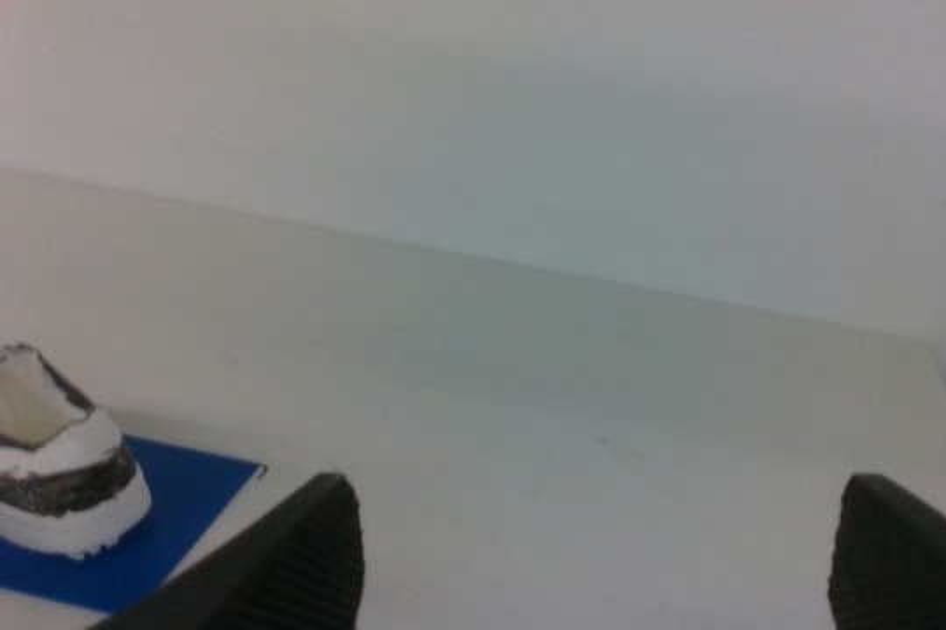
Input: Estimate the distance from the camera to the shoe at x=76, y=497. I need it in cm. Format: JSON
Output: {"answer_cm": 32.4}
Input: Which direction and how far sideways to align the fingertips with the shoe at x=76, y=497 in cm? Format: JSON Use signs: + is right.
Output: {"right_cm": -20.3}
